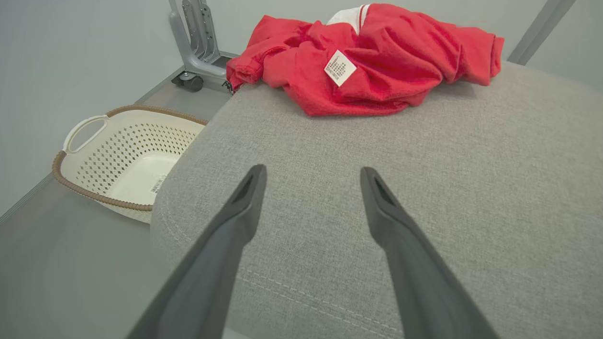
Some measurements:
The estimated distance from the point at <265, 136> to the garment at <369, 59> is 5 in.
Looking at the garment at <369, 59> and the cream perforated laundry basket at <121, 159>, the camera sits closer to the garment.
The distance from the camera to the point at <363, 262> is 7 in.
